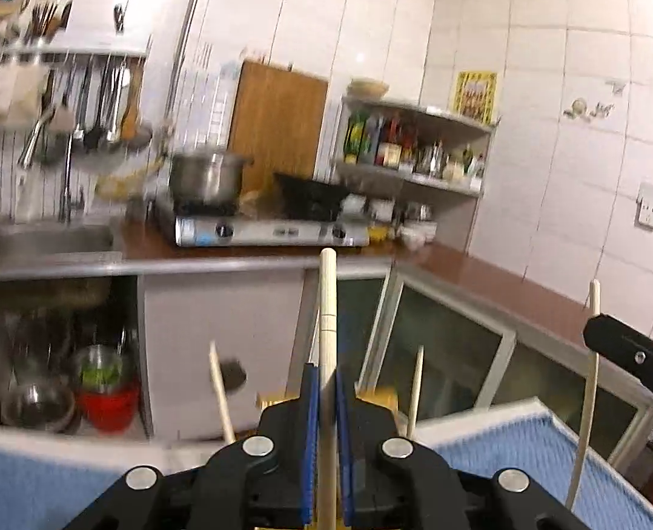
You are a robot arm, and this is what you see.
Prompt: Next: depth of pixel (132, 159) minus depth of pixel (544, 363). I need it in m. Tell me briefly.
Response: 0.3 m behind.

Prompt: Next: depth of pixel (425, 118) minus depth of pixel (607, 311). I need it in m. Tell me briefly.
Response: 0.5 m behind.

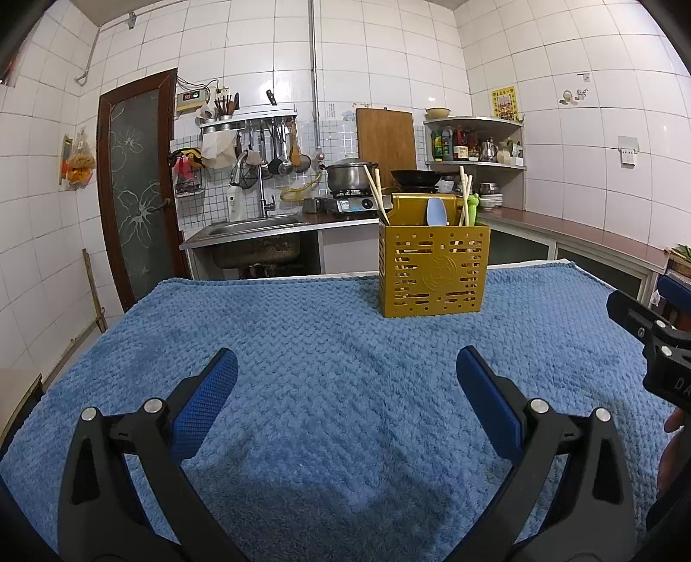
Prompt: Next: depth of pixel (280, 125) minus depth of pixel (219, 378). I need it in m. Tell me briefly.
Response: 1.3 m behind.

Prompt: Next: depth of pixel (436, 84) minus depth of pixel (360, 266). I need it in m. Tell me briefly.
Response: 0.3 m behind.

